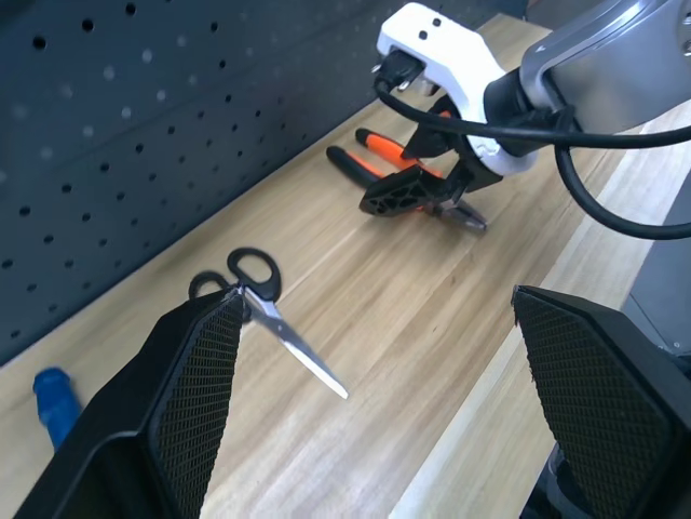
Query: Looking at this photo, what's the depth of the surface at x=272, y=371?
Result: Around 0.274 metres.
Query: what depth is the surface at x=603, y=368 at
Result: Around 0.070 metres.
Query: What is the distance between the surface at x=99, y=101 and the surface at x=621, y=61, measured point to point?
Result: Around 0.262 metres.
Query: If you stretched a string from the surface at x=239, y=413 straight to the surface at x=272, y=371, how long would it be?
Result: Around 0.032 metres.
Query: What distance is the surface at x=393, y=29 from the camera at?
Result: Around 0.248 metres.
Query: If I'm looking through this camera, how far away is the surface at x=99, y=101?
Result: Around 0.229 metres.
